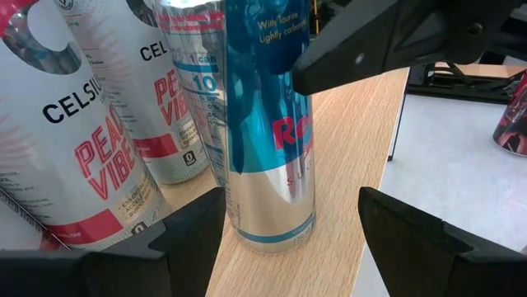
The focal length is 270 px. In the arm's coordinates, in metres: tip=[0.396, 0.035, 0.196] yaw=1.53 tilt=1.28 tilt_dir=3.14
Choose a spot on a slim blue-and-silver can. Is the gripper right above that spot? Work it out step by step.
Slim blue-and-silver can: pixel (268, 124)
Spot straight below the gripper: (296, 267)
Gap right in the picture ≈ -0.006 m
Gap up in the picture ≈ 0.009 m
Picture right, in the arm's axes = (cos(yaw), sin(yaw)) = (cos(1.53), sin(1.53)) = (0.041, 0.999)
Picture up, in the arm's axes = (-sin(yaw), cos(yaw)) = (-0.999, 0.041)
Move = gap right × picture right + gap up × picture up = -0.006 × (0.041, 0.999) + 0.009 × (-0.999, 0.041) = (-0.009, -0.006) m
Target = tip + move = (0.396, 0.035) + (-0.009, -0.006) = (0.387, 0.029) m
Length of the move = √((-0.009)² + (-0.006)²) = 0.011 m
Lined up (within 0.02 m)? 0.011 < 0.02, so yes
